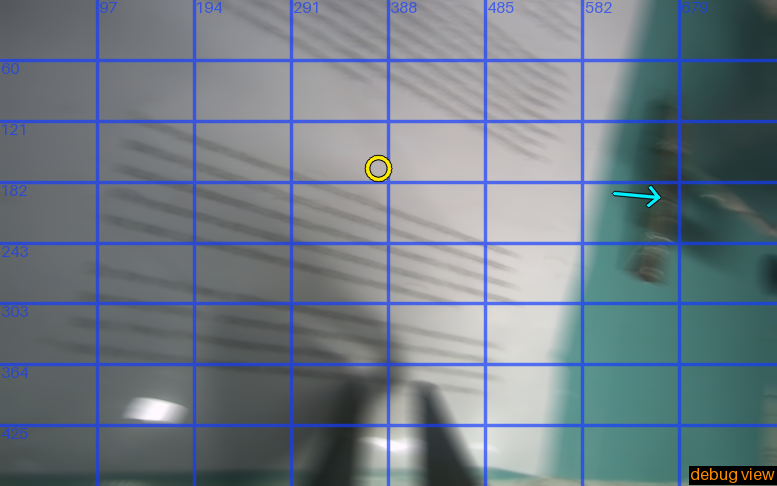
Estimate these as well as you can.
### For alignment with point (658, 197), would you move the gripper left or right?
Right

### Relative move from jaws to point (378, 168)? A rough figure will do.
0 cm to the left; 7 cm up; 4 cm forward

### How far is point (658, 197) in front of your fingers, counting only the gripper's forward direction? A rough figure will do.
8 cm

